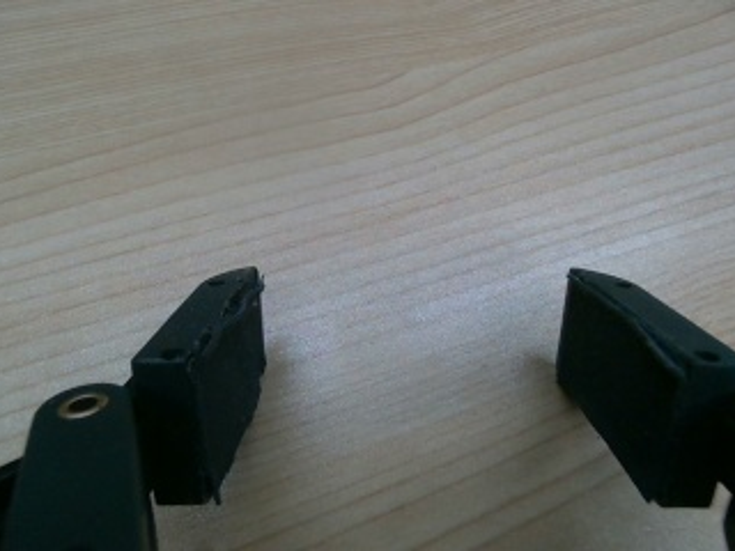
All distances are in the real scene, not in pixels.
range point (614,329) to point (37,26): 19.9 cm
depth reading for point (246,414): 9.0 cm
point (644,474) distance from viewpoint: 7.1 cm
